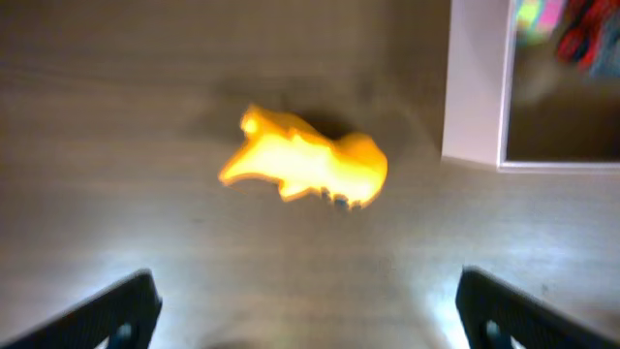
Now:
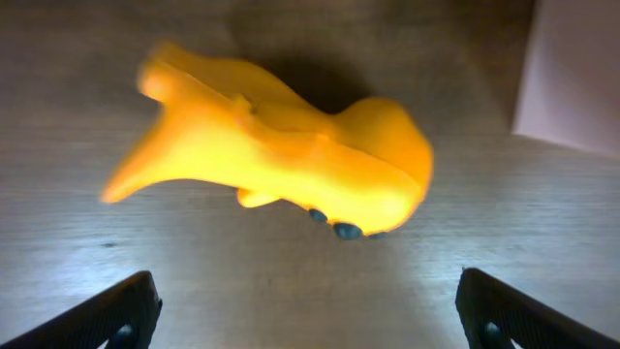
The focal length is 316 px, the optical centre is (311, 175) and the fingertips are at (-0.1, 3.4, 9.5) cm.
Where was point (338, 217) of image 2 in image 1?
[336, 193]
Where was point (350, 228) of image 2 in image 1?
[342, 203]
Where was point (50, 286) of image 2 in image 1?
[158, 246]
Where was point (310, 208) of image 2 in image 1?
[322, 190]
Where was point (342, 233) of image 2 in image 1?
[338, 201]
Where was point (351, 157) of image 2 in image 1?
[344, 160]
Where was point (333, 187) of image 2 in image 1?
[335, 175]
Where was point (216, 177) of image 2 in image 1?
[273, 173]
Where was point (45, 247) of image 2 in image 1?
[157, 221]
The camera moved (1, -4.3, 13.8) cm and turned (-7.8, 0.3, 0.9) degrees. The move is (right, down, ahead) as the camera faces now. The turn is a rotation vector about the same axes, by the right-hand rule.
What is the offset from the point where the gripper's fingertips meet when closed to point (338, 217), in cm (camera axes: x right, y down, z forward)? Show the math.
In image 1: (336, 193)
Lens distortion: small
Corrected for the turn = (336, 193) rotated by (7.8, -0.3, -0.9) degrees = (334, 150)
Disparity in y = 150 - 217 = -67 px
Pixels from centre = 150 - 175 = -25 px
Depth = (focal length · move down - pixels from centre · move ahead) / disparity = (316 · (-4.3) - (-25) · 13.8) / (-67) = (-1358.8 - (-345)) / (-67) = -1013.8 / (-67) = 15.1 cm
Right of the camera = (x - centre x) · depth / focal length = (338 - 311) · 15.1 / 316 = 1.3 cm
Down from the camera = (y - centre y) · depth / focal length = (217 - 175) · 15.1 / 316 = 2.0 cm
From the fingertips = (right, down, depth) - fingertips = (1.3, 2.0, 15.1) - (-0.1, 3.4, 9.5) = (1.4, -1.4, 5.6) cm
Between the fingers? no
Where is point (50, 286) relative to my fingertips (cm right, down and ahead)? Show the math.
In image 1: (158, 246)
Lens distortion: small
Corrected for the turn = (158, 246) rotated by (7.8, -0.3, -0.9) degrees = (160, 204)
Disparity in x = 160 - 50 = 110 px
Pixels from centre = 160 - 311 = -151 px
Depth = (focal length · move right - pixels from centre · move ahead) / disparity = (316 · 1 - (-151) · 13.8) / 110 = (316 - (-2083.8)) / 110 = 2399.8 / 110 = 21.8 cm
Right of the camera ≈ -18.3 cm
Down from the camera ≈ 7.8 cm
From the fingertips = (right, down, depth) - fingertips = (-18.3, 7.8, 21.8) - (-0.1, 3.4, 9.5) = (-18.2, 4.4, 12.3) cm
Between the fingers? no
